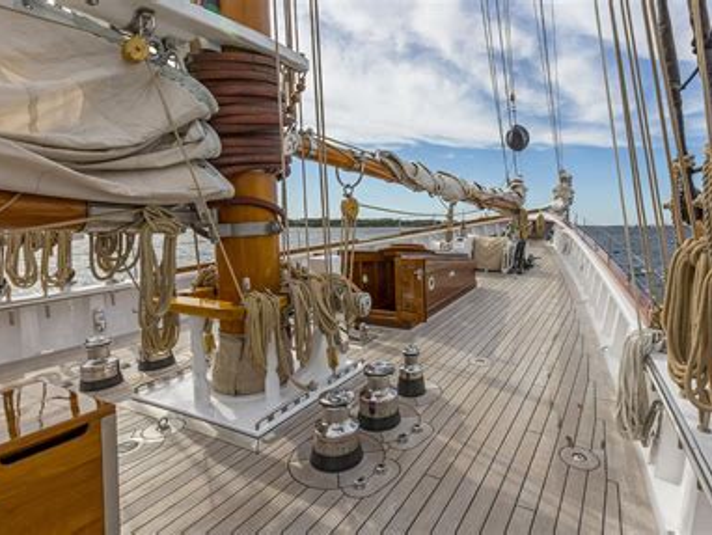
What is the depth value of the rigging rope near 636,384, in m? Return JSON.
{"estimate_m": 2.994}
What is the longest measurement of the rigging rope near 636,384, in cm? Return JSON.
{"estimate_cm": 64.4}
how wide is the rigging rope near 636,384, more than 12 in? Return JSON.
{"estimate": false}
